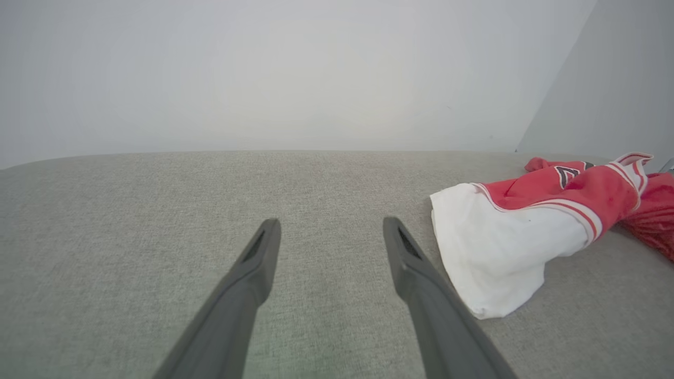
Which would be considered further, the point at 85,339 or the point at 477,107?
the point at 477,107

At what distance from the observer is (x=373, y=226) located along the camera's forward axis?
230mm

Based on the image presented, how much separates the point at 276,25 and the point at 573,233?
0.411 meters

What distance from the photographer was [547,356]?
0.156 metres

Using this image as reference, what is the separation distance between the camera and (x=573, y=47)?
20.76 inches

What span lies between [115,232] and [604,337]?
0.378 meters

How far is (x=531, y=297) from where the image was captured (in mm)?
188

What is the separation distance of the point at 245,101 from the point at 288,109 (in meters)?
0.069

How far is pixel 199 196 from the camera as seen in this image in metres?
0.249

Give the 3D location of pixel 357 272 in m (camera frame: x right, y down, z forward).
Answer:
(0.017, 0.067, 0.190)

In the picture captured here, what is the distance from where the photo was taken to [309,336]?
0.153 metres

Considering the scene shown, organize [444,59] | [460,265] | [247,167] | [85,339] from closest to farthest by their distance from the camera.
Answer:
1. [85,339]
2. [460,265]
3. [247,167]
4. [444,59]

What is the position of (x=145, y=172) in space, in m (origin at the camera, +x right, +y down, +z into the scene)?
(-0.207, -0.010, 0.279)

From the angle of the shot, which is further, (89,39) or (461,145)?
(461,145)

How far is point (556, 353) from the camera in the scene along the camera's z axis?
0.157 metres

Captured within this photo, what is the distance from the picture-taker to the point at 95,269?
178mm

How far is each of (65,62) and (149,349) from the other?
0.418 meters
